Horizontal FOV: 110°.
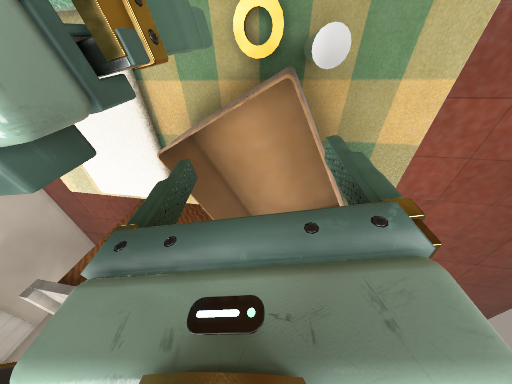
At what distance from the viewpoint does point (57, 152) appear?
0.275 feet

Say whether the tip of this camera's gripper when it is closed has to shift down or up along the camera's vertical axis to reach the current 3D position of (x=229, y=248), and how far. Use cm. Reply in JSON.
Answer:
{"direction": "down", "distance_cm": 4.6}

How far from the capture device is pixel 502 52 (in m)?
0.795

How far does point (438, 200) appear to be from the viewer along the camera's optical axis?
1.279 metres

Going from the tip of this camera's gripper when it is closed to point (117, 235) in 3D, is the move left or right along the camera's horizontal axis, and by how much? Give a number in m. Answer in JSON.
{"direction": "left", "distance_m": 0.057}

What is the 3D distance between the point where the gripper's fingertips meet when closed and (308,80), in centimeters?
26.3

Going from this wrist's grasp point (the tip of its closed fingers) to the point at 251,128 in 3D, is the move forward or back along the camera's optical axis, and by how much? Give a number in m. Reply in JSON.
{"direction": "forward", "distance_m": 0.241}

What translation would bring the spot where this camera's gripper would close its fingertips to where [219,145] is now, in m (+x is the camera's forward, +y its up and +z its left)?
(0.279, 0.083, 0.087)

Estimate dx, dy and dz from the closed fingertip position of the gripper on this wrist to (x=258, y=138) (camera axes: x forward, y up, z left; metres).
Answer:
(0.252, 0.091, -0.005)

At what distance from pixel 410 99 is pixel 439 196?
54.77 inches

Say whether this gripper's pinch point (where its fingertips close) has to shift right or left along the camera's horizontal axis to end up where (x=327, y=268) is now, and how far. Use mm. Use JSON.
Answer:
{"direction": "right", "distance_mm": 19}

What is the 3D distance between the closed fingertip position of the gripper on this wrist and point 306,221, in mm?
97

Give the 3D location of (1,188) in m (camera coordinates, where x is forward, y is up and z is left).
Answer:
(0.076, 0.001, 0.106)

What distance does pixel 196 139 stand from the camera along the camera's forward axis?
0.428 metres

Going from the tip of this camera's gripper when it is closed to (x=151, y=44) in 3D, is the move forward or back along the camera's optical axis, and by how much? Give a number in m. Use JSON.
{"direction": "back", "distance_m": 0.080}

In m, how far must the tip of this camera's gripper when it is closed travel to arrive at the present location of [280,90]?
0.252

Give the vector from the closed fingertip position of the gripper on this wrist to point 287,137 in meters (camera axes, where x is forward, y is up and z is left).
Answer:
(0.240, 0.090, -0.068)

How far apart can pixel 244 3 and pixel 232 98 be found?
0.136 metres

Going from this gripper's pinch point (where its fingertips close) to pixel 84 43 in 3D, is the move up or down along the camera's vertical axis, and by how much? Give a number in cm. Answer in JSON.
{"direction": "up", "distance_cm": 2.4}

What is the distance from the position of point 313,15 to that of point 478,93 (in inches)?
47.35
